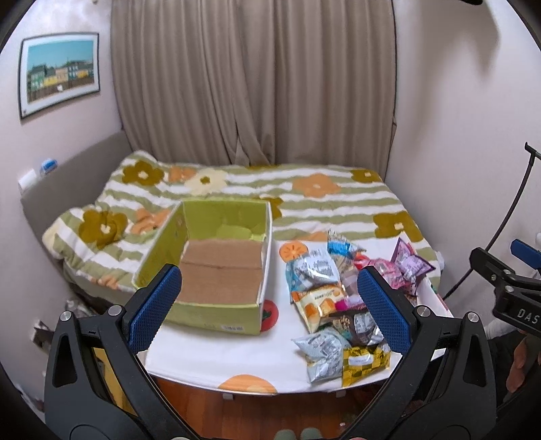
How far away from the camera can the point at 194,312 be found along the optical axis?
0.312 meters

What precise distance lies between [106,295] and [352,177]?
62.17 inches

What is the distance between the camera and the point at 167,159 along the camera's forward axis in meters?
1.566

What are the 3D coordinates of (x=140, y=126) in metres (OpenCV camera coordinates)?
(-1.044, -0.659, 1.356)

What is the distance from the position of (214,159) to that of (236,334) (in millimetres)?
1447

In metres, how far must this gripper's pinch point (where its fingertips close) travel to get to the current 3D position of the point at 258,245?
0.452

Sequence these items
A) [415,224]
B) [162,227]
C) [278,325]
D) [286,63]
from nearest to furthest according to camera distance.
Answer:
[278,325] → [162,227] → [415,224] → [286,63]

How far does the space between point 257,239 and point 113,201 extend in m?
0.947

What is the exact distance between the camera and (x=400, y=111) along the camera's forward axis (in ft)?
3.735

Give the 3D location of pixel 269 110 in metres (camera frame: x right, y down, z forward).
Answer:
(-0.003, -0.674, 1.335)

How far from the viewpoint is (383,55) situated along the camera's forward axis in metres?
0.997

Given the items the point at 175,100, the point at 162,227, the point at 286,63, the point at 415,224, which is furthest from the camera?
the point at 175,100

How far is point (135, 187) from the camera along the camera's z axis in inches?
42.14

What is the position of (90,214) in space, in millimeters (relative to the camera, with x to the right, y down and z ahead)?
(-902, 33, 759)

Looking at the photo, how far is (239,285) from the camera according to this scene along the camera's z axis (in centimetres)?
46.6

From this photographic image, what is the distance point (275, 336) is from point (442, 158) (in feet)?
3.645

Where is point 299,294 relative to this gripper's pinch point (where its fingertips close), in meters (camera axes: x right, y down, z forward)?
(0.062, 0.145, 0.277)

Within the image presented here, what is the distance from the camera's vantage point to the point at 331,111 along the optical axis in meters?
1.356

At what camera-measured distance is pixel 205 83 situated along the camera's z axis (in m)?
1.217

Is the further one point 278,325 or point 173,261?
point 173,261

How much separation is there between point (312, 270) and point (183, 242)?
0.358m

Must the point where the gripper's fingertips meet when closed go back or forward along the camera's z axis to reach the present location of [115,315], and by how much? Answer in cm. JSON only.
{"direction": "back", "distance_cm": 7.0}

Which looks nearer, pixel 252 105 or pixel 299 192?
pixel 299 192

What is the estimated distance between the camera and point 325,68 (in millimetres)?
1156

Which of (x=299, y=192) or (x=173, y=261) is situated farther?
(x=299, y=192)

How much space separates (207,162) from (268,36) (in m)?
1.082

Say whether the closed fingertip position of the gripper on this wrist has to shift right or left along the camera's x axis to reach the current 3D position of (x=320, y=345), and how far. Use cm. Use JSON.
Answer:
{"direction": "right", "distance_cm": 8.6}
